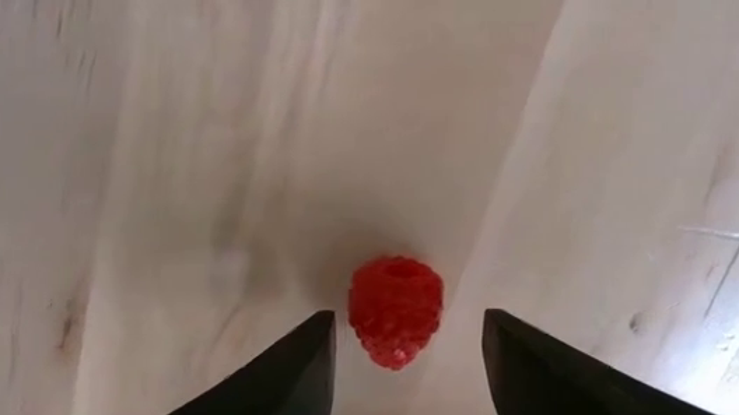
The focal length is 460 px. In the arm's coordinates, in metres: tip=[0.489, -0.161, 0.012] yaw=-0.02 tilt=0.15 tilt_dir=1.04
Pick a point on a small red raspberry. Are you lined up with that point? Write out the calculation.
Small red raspberry: pixel (393, 309)
Spot straight below the gripper: (417, 328)
Offset right in the picture ≈ -0.006 m
Offset up in the picture ≈ 0.005 m
Picture right, in the arm's axes = (cos(yaw), sin(yaw)) = (cos(-0.02), sin(-0.02)) = (1.000, -0.020)
Picture up, in the arm's axes = (-sin(yaw), cos(yaw)) = (0.020, 1.000)
Move = offset right × picture right + offset up × picture up = -0.006 × (1.000, -0.020) + 0.005 × (0.020, 1.000) = (-0.006, 0.005) m
Target = tip + move = (0.489, -0.161) + (-0.006, 0.005) = (0.483, -0.156) m
Length of the move = √((-0.006)² + 0.005²) = 0.008 m
Lined up (within 0.02 m)? 0.008 < 0.02, so yes
